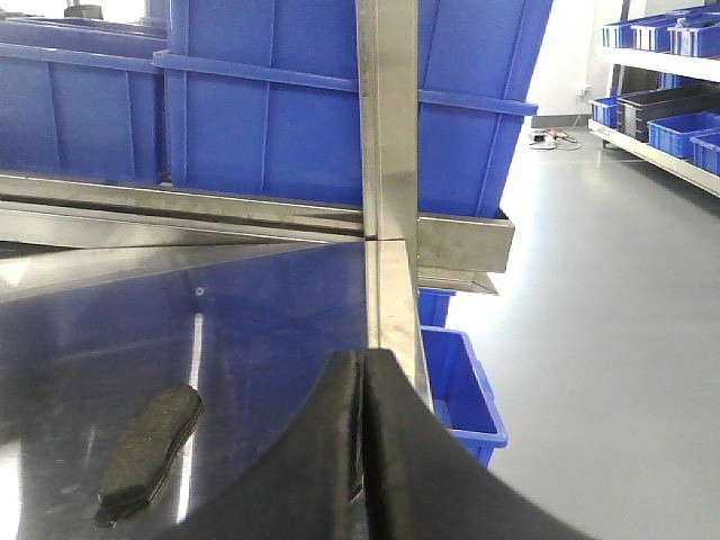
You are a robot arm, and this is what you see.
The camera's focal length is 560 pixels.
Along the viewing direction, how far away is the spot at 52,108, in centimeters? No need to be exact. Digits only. 74
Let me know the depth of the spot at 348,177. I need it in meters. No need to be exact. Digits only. 0.74
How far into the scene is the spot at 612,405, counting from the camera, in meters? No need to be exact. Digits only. 1.56
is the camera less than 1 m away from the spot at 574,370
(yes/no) No.
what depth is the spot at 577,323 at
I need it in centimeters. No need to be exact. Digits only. 195
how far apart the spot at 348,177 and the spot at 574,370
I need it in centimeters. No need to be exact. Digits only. 126
